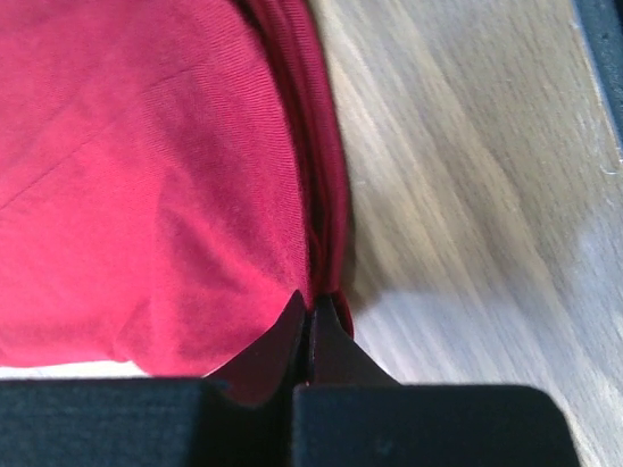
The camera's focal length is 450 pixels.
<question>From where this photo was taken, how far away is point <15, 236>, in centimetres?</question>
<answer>Point <15, 236> sits about 23.1 cm away.</answer>
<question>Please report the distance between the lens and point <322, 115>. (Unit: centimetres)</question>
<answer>It's 12.4 cm away.</answer>
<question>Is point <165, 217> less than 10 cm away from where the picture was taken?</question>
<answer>no</answer>
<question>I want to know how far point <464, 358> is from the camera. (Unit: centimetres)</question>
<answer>Depth: 14.2 cm.</answer>
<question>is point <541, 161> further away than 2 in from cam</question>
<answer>yes</answer>
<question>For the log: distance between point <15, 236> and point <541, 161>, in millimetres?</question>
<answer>About 242 mm.</answer>
